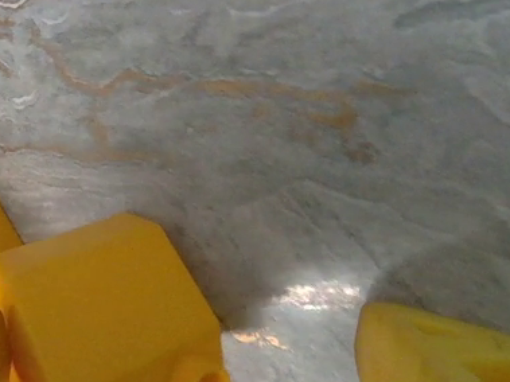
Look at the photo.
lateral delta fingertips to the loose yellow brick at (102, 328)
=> Approximately 1.4cm left.
